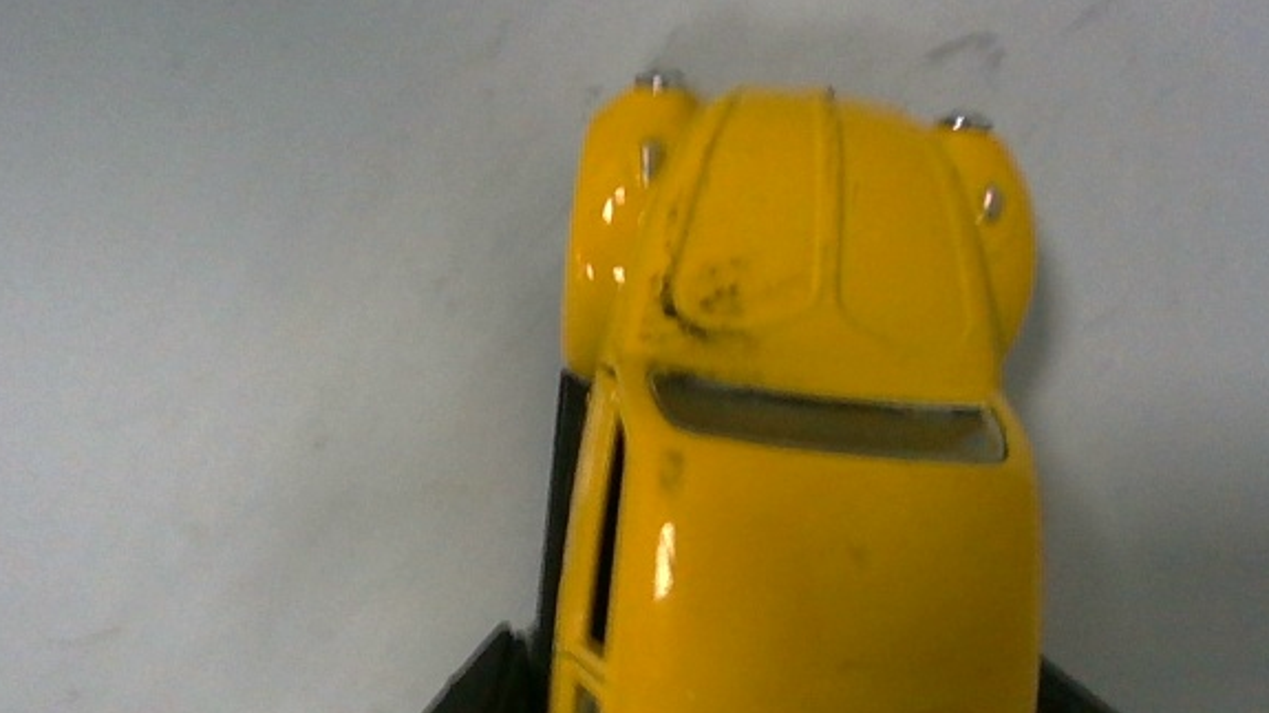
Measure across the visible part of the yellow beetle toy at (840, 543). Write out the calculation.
True size ≈ 4.0 cm
Edges: (573, 521), (1039, 560)
Size in pixels = sqrt((1039 - 573)^2 + (560 - 521)^2) = 468 px
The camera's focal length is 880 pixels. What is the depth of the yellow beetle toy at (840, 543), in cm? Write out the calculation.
Depth = focal length * true size / size in pixels = 880 * 4.0 / 468 = 7.5 cm
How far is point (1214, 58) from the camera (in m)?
0.116
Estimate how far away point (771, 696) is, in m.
0.069
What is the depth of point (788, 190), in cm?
8.2
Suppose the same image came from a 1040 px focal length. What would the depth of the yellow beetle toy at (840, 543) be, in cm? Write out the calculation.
Depth = focal length * true size / size in pixels = 1040 * 4.0 / 468 = 8.9 cm
